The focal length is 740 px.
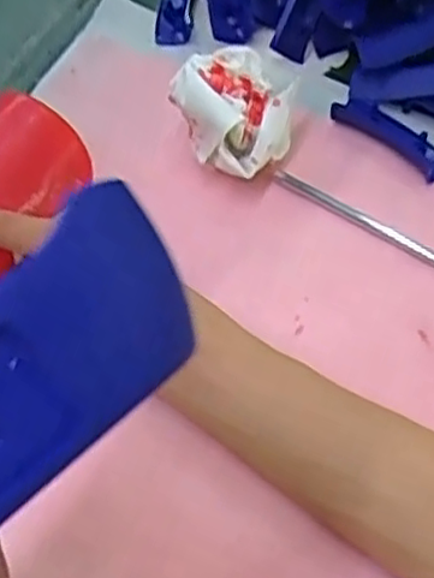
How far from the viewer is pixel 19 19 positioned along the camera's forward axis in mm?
606

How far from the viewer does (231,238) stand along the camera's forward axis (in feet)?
1.55

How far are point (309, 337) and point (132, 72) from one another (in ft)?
0.77

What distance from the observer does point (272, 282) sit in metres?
0.46

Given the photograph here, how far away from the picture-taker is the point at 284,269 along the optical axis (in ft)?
1.51

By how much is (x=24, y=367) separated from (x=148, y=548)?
255 mm

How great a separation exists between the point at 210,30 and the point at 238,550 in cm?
36.8

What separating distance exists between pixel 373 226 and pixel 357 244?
1.6 centimetres

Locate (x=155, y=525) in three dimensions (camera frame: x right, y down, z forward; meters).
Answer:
(-0.033, 0.124, 0.375)

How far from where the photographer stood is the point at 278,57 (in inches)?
21.93

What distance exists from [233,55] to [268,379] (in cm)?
20.8

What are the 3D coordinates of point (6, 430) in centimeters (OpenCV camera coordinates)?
(-4.2, 2.8, 14.5)

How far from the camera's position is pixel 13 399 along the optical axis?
0.477 feet

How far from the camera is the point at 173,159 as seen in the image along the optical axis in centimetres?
49.7

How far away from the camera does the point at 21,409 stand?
14.6 cm

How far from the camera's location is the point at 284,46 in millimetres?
568

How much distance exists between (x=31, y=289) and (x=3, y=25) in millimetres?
511

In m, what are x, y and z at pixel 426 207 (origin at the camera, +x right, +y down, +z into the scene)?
(0.135, -0.049, 0.494)
